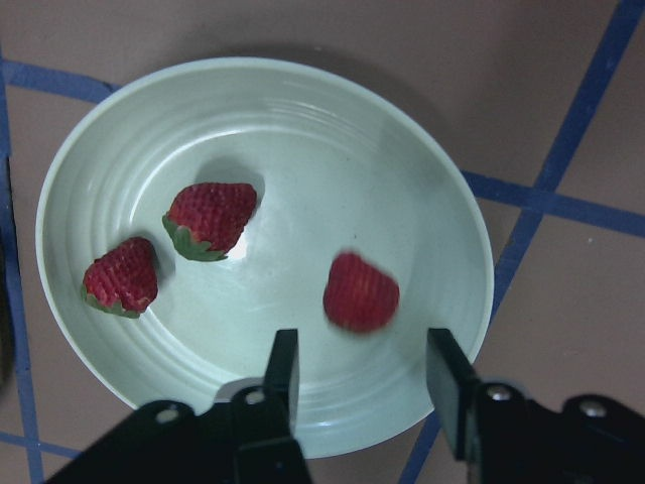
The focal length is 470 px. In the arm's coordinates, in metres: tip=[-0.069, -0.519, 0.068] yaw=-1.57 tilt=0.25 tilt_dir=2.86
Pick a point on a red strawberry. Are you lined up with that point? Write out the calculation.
Red strawberry: pixel (361, 294)
Going straight down, the gripper lands at: (367, 268)
Offset right in the image ≈ -0.003 m
Offset up in the image ≈ -0.010 m
Image right, in the arm's axes = (cos(yaw), sin(yaw)) = (cos(-1.57), sin(-1.57)) = (0.001, -1.000)
Image up, in the arm's axes = (-sin(yaw), cos(yaw)) = (1.000, 0.001)
Move = offset right × image right + offset up × image up = -0.003 × (0.001, -1.000) + (-0.010) × (1.000, 0.001) = (-0.010, 0.003) m
New position = tip + move = (-0.069, -0.519) + (-0.010, 0.003) = (-0.079, -0.516) m
Length of the move = √((-0.010)² + 0.003²) = 0.010 m
Lined up (within 0.02 m)? 0.010 < 0.02, so yes
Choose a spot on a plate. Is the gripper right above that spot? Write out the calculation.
Plate: pixel (346, 173)
Going straight down, the gripper lands at: (367, 268)
Offset right in the image ≈ -0.010 m
Offset up in the image ≈ 0.044 m
Image right, in the arm's axes = (cos(yaw), sin(yaw)) = (cos(-1.57), sin(-1.57)) = (0.001, -1.000)
Image up, in the arm's axes = (-sin(yaw), cos(yaw)) = (1.000, 0.001)
Move = offset right × image right + offset up × image up = -0.010 × (0.001, -1.000) + 0.044 × (1.000, 0.001) = (0.044, 0.010) m
New position = tip + move = (-0.069, -0.519) + (0.044, 0.010) = (-0.025, -0.509) m
Length of the move = √(0.044² + 0.010²) = 0.045 m
Lined up (within 0.02 m)? 0.045 ≥ 0.02, so no
